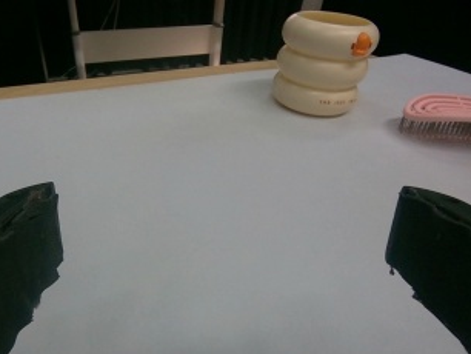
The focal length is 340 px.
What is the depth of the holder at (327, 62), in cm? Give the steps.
True size ≈ 9.7 cm
Edge pixels: (277, 55), (365, 71)
Size in the image = √((365 - 277)² + (71 - 55)²) = 89 px
Depth = focal length × true size / size in the image = 340 × 9.7 / 89 = 37.1 cm
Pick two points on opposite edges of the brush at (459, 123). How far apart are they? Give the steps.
True size ≈ 5.3 cm
Edge pixels: (458, 141), (463, 95)
Size in the image = √((463 - 458)² + (141 - 95)²) = 46 px
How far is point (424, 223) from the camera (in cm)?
7.8
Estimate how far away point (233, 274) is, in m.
0.204
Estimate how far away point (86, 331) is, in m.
0.170
